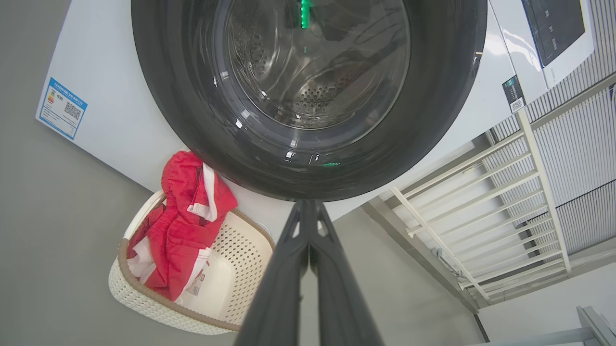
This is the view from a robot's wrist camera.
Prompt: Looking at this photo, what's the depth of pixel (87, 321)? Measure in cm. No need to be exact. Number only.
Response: 37

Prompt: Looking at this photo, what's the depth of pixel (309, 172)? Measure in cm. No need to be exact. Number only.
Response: 46

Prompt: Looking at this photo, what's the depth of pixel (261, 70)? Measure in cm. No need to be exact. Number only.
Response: 42

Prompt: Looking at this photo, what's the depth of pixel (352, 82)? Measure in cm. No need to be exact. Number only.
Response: 41

